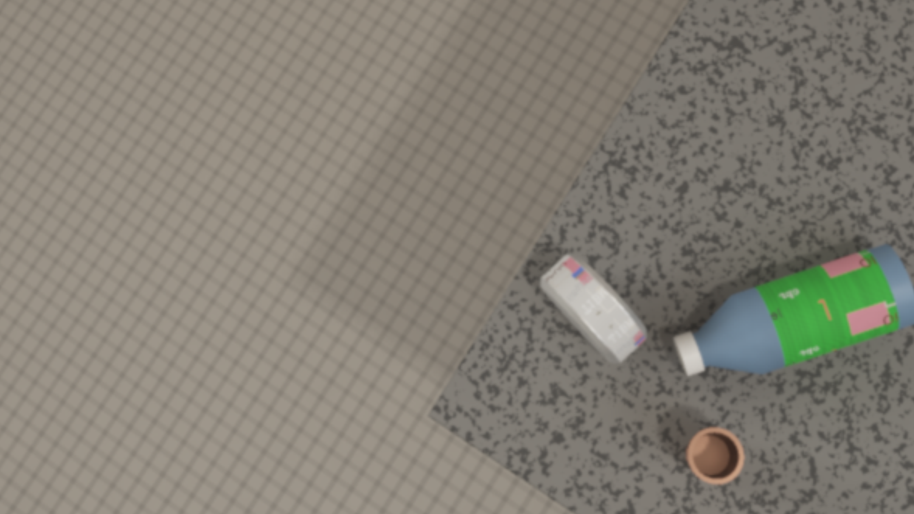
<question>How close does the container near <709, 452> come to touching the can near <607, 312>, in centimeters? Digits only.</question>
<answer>7.3</answer>
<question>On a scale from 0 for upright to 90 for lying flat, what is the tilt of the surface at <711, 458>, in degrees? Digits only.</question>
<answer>90</answer>
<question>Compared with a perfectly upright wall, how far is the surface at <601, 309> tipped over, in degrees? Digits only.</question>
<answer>79</answer>
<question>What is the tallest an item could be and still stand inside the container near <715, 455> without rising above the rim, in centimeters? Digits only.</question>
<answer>6.3</answer>
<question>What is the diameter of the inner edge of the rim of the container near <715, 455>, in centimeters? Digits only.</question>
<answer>3.2</answer>
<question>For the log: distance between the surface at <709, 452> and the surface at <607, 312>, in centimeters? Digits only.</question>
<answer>14.4</answer>
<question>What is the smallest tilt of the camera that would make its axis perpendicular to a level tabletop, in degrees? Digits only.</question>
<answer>11</answer>
